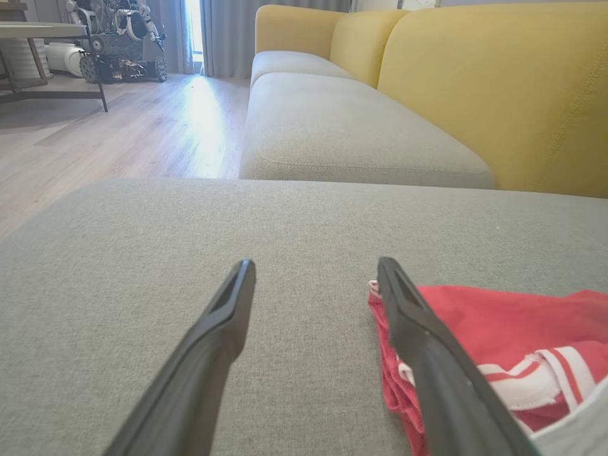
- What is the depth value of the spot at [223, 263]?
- 0.269 m.
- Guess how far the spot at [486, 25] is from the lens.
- 0.806 m.
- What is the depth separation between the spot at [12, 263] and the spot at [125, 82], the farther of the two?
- 2.510 m.
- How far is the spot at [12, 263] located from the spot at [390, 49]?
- 1.550 m.
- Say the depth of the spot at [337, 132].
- 0.703 m.
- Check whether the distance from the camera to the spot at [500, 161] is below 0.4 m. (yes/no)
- No.
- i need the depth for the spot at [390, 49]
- 1.402 m.
